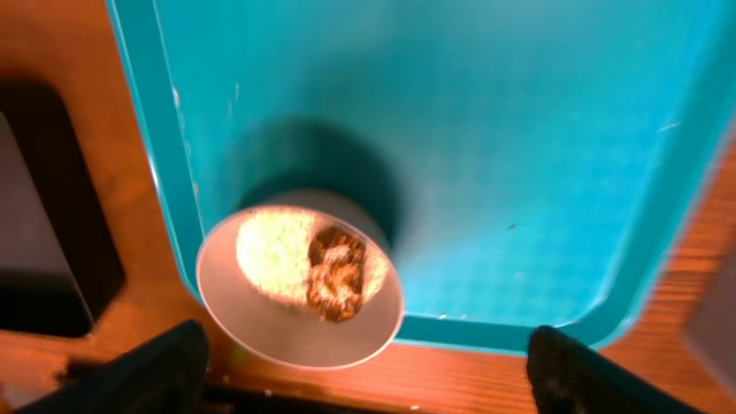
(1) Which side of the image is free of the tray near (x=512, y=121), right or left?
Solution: Left
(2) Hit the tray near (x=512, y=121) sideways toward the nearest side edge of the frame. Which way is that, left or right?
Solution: Right
